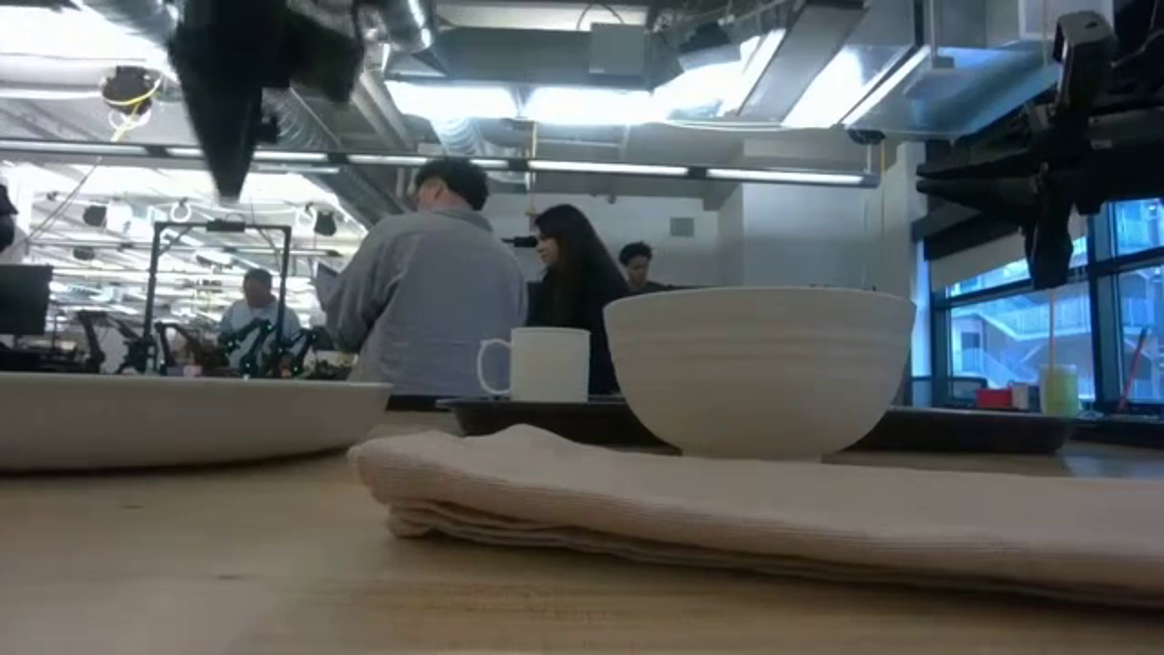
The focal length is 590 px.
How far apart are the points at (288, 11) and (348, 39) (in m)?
0.040
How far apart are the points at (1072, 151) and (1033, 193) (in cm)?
4.4
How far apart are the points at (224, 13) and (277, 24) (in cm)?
2.9
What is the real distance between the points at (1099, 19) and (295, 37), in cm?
50.1
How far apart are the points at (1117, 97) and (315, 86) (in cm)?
55.5
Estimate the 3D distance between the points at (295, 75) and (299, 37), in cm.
3.8
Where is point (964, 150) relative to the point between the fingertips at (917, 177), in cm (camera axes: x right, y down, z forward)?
2.1, -1.4, -2.2
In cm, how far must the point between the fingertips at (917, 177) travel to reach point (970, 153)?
3.7
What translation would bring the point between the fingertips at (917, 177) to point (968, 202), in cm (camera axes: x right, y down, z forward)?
2.7, 2.3, -1.8
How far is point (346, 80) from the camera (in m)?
0.422
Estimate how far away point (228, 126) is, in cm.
37.0
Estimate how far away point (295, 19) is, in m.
0.407
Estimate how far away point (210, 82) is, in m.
0.367
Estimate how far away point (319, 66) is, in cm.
41.9
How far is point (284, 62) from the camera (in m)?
0.424
